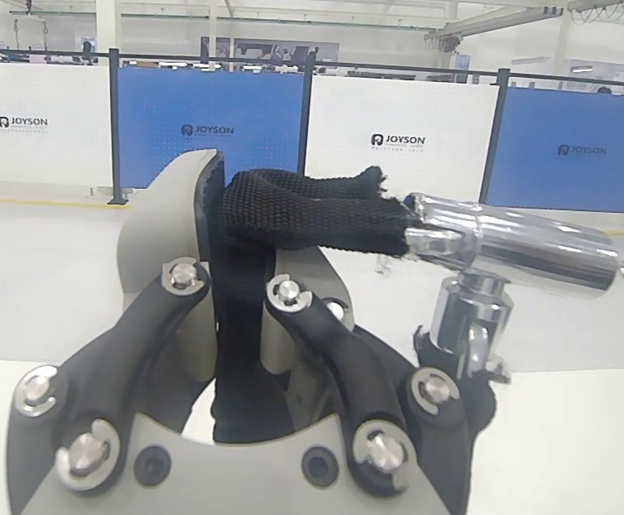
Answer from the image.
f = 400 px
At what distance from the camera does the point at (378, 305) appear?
The point at (378, 305) sits about 2044 millimeters away.
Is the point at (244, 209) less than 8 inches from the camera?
Yes.
